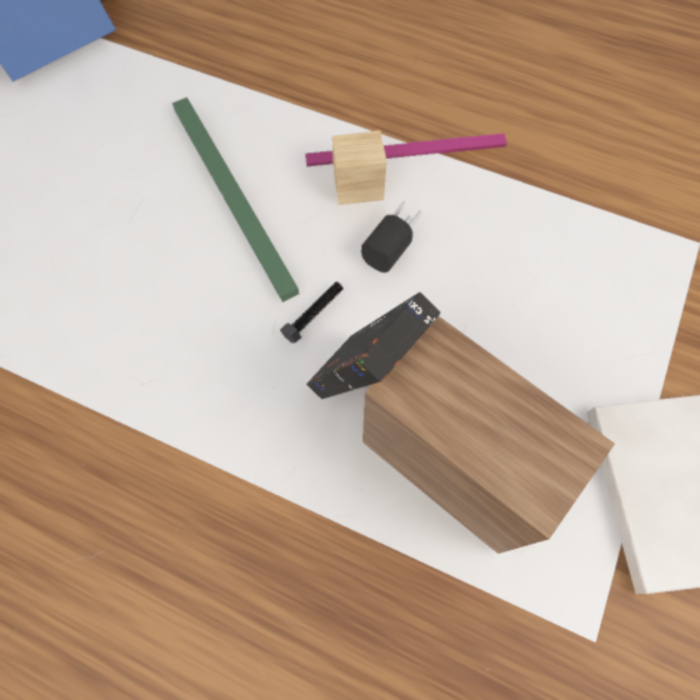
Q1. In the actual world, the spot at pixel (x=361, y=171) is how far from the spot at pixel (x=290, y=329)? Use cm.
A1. 11.4 centimetres

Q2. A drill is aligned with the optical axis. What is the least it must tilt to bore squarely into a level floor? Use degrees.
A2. 22 deg

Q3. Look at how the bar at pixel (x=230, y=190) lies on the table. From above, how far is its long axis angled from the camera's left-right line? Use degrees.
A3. 61 deg

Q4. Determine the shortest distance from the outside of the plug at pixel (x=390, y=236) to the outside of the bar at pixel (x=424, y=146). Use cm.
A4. 5.4 centimetres

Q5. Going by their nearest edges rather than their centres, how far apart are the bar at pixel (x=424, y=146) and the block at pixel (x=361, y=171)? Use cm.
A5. 0.9 centimetres

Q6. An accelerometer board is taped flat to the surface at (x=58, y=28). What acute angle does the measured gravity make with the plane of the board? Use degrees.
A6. 35 deg

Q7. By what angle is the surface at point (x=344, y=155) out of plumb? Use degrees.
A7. 90 deg

